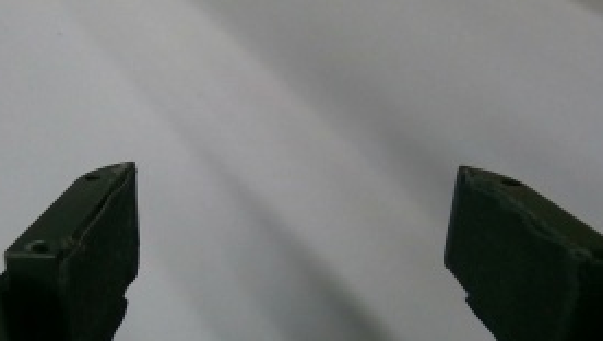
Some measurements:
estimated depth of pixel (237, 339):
0.15 m
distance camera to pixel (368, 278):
0.15 m
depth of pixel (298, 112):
0.18 m
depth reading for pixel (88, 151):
0.18 m
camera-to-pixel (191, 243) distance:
0.16 m
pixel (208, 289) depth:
0.16 m
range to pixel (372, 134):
0.17 m
